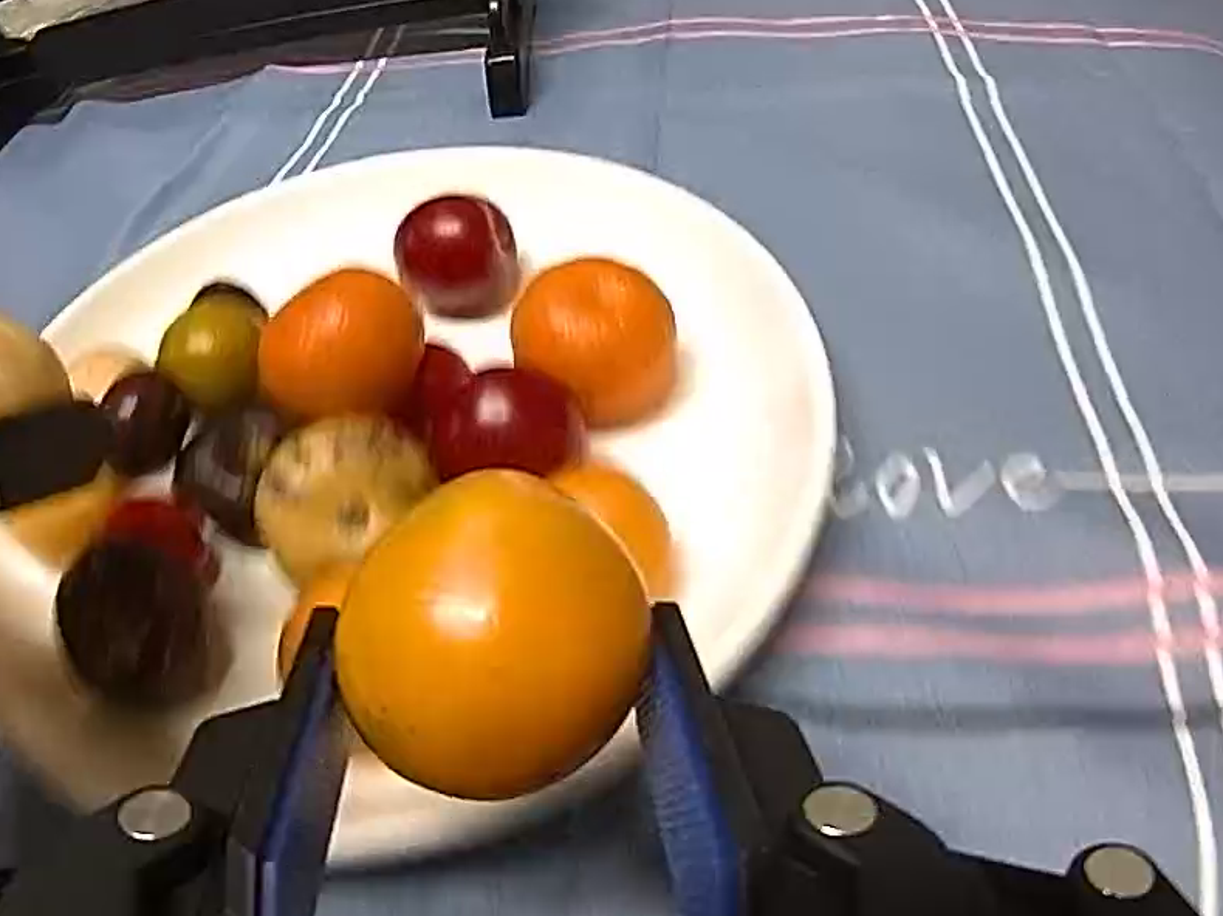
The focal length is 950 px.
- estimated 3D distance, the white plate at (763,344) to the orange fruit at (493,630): 174 mm
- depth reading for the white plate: 254 mm
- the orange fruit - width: 38 mm
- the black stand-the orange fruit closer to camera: the orange fruit
